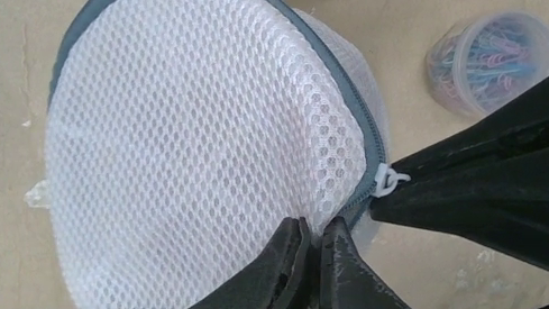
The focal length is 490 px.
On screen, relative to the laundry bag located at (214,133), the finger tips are lower.
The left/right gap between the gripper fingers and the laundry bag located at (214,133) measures 35 mm left.
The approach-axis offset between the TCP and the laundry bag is 29 mm.
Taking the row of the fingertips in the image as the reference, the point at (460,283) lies below it.
